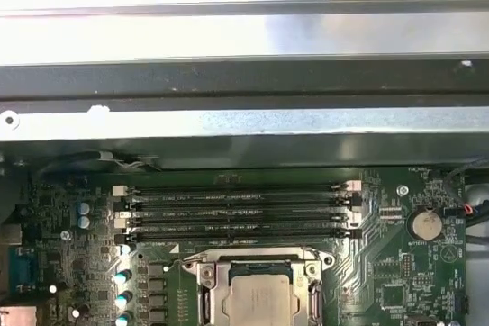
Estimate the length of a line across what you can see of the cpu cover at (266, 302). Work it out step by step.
Physical size ≈ 8.3 cm
Endpoints: (197, 305), (322, 301)
Size in pixels = √((322 - 197)² + (305 - 301)²) = 125 px
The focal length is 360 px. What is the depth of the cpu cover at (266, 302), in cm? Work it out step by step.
Depth = focal length × physical size / size in pixels = 360 × 8.3 / 125 = 23.9 cm
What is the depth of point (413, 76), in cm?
9.1
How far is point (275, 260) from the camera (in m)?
0.238
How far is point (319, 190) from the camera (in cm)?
23.9
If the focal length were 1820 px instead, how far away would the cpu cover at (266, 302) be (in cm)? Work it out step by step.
Depth = focal length × physical size / size in pixels = 1820 × 8.3 / 125 = 120.8 cm
